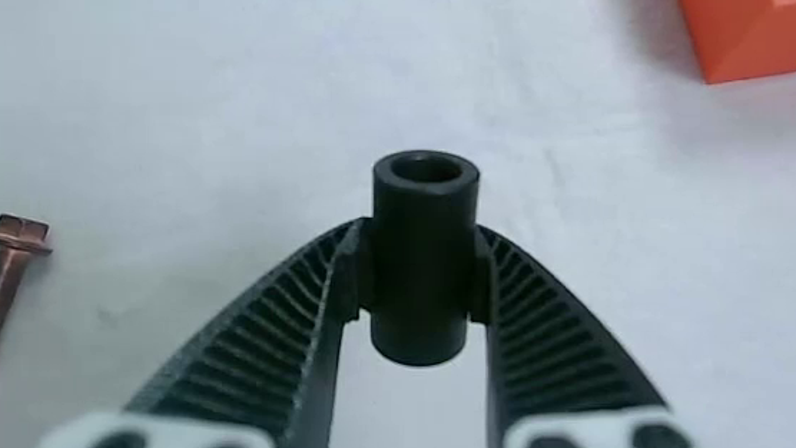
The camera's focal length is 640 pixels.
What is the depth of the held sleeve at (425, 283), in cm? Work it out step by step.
Physical size: about 4.5 cm
Endpoints: (425, 151), (425, 365)
Size in the image = 365 - 151 = 214 px
Depth = focal length * physical size / size in the image = 640 * 4.5 / 214 = 13.5 cm
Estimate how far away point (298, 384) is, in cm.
9.0
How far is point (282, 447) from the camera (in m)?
0.078
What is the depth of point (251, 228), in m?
0.211
